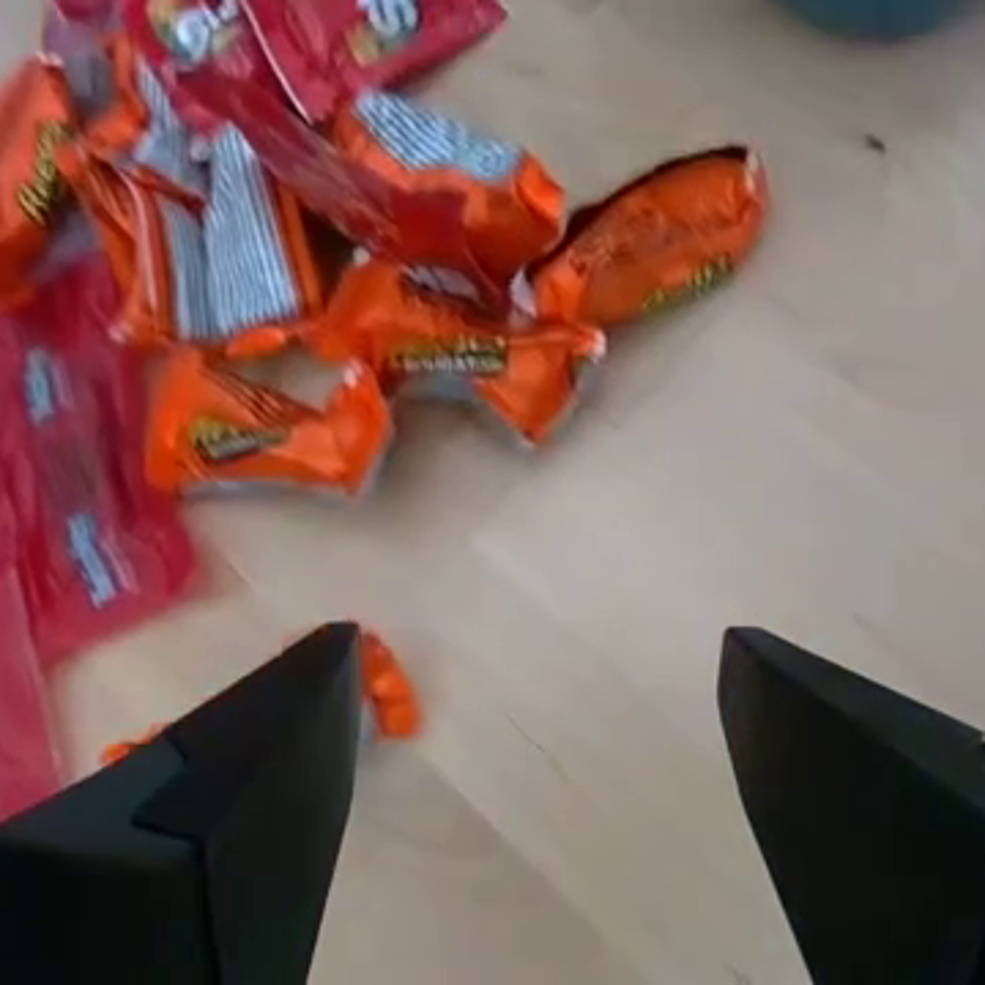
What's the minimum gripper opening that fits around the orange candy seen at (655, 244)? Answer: 3 centimeters
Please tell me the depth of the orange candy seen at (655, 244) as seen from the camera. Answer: 22 centimeters
